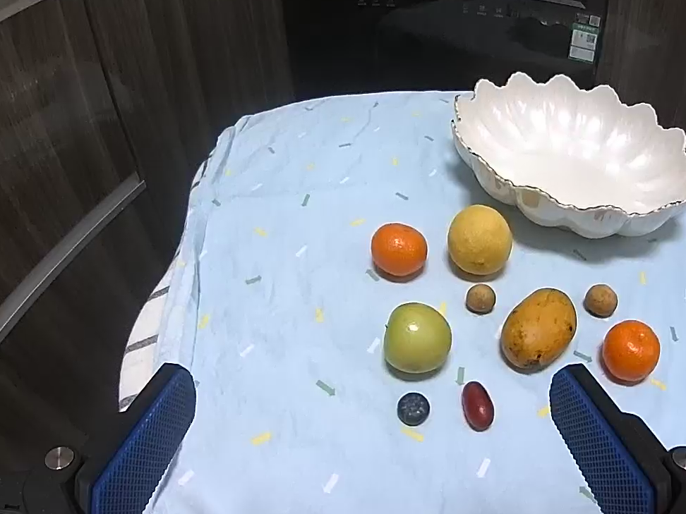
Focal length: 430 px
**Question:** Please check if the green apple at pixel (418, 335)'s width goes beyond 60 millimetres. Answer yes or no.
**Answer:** No.

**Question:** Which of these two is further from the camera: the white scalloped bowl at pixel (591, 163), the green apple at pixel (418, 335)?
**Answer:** The white scalloped bowl.

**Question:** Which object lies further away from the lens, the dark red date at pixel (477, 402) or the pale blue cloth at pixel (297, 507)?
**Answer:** The dark red date.

